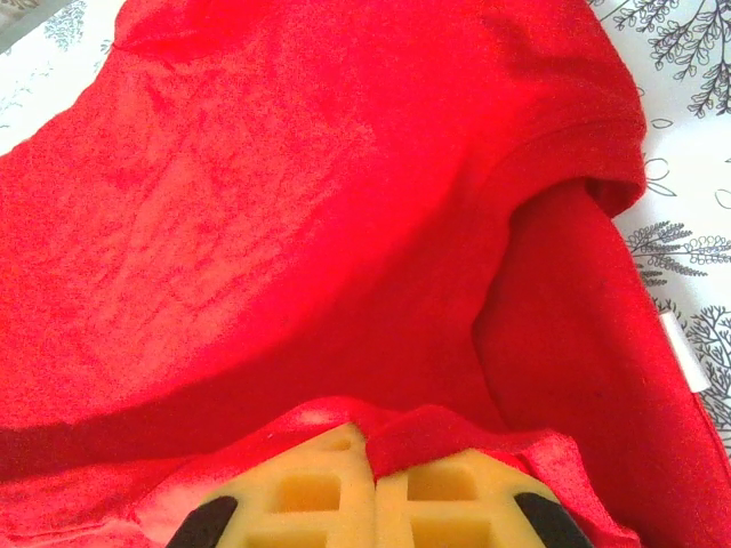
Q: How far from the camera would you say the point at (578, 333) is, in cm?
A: 16.8 cm
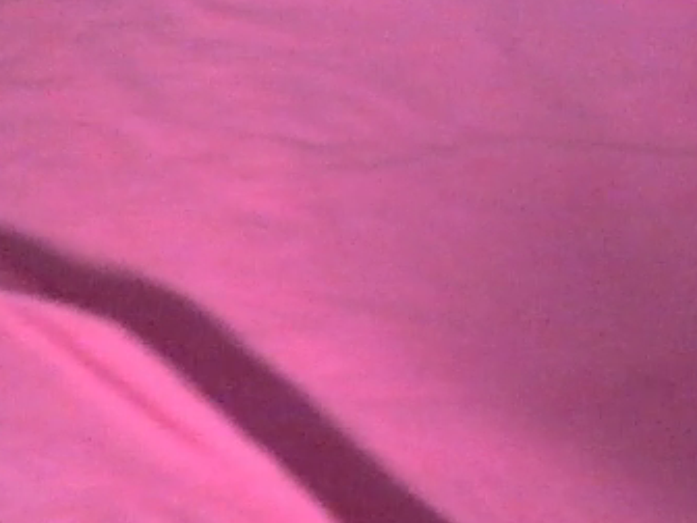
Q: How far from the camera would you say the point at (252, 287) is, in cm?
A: 25.4 cm
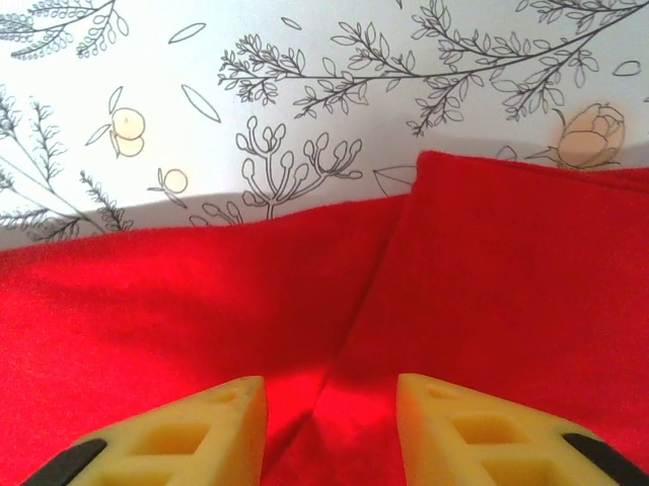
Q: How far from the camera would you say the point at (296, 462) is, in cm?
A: 11.1 cm
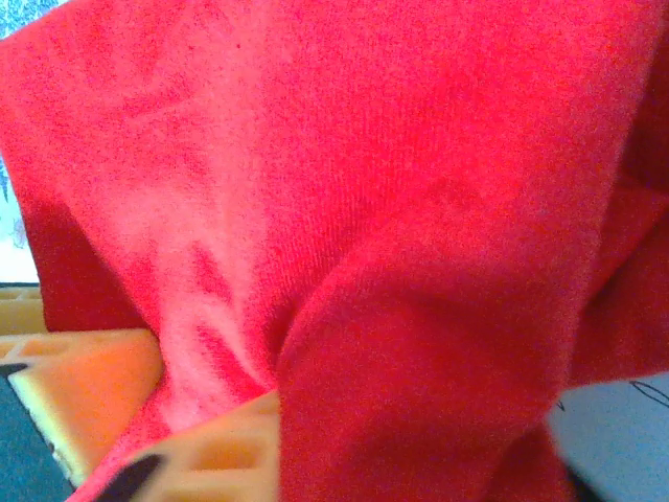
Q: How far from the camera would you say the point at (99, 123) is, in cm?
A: 11.5 cm
